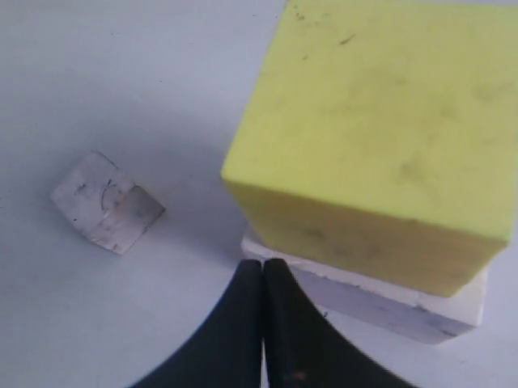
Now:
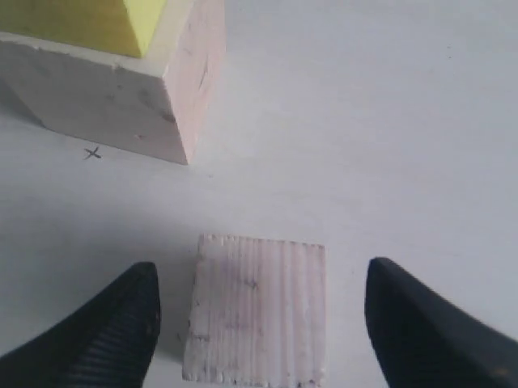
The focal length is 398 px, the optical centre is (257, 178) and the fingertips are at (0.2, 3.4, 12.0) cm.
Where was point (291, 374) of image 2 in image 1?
out of view
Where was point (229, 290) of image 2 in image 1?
out of view
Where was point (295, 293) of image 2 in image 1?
out of view
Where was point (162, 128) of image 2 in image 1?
[432, 332]
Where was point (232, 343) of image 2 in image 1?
out of view
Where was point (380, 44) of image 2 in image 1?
out of view
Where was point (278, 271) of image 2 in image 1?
out of view
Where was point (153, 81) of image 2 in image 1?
[459, 324]
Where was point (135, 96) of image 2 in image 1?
[421, 319]
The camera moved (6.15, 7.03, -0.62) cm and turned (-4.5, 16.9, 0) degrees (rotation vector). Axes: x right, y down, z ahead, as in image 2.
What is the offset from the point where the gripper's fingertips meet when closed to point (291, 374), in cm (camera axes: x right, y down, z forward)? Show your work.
In image 1: out of view, so can't triangulate
Depth ≈ 13.9 cm
Right of the camera = (x − centre x) × depth ÷ focal length = (291 − 257) × 13.9 ÷ 398 = 1.2 cm
Down from the camera = (y − centre y) × depth ÷ focal length = (374 − 178) × 13.9 ÷ 398 = 6.8 cm
Offset = (right, down, depth) − fingertips = (1.2, 6.8, 13.9) − (0.2, 3.4, 12.0) = (1.0, 3.4, 1.9) cm
Between the fingers? no
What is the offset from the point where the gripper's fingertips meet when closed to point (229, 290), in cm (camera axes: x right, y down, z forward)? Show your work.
In image 1: out of view, so can't triangulate
Depth ≈ 14.8 cm
Right of the camera = (x − centre x) × depth ÷ focal length = (229 − 257) × 14.8 ÷ 398 = -1.0 cm
Down from the camera = (y − centre y) × depth ÷ focal length = (290 − 178) × 14.8 ÷ 398 = 4.2 cm
Offset = (right, down, depth) − fingertips = (-1.0, 4.2, 14.8) − (0.2, 3.4, 12.0) = (-1.2, 0.8, 2.8) cm
Between the fingers? no
